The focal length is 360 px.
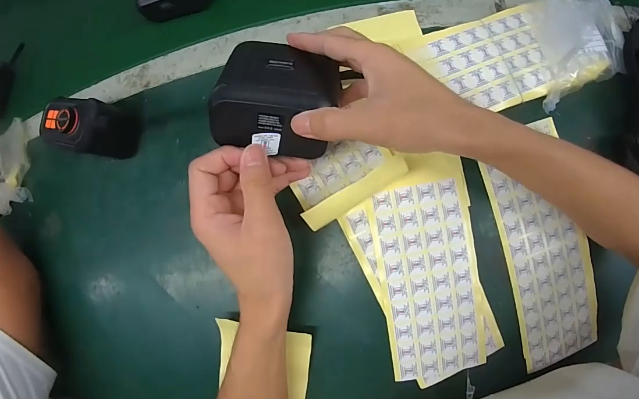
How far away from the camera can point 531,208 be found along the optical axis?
0.996ft

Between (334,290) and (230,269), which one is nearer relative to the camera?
(230,269)

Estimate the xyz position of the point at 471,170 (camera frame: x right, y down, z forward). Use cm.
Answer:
(14.4, -2.9, 31.9)

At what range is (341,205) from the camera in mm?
293

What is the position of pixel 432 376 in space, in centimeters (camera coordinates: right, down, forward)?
(11.3, 17.3, 30.9)

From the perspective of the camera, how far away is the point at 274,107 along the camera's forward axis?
225 mm

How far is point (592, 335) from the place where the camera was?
0.280 m

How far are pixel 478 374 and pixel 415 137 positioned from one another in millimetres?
253

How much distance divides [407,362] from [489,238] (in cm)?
14.3

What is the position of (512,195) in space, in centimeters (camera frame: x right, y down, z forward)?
(18.5, -0.6, 30.8)

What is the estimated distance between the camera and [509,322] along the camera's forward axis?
11.95 inches

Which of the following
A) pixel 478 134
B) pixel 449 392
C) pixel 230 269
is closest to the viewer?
pixel 478 134

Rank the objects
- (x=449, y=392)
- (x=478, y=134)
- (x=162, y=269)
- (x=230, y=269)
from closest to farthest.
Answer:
(x=478, y=134)
(x=230, y=269)
(x=449, y=392)
(x=162, y=269)

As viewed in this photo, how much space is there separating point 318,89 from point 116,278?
12.48 inches

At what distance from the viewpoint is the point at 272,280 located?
0.240m

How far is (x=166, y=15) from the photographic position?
36.0 cm

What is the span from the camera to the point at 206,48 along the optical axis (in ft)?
1.192

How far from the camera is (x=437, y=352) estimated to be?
1.015 feet

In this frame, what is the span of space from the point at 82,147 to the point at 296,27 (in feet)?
0.821

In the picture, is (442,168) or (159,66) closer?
(442,168)

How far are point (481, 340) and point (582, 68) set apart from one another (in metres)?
0.298

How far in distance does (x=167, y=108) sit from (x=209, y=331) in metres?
0.253

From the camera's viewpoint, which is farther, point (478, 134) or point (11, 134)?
point (11, 134)
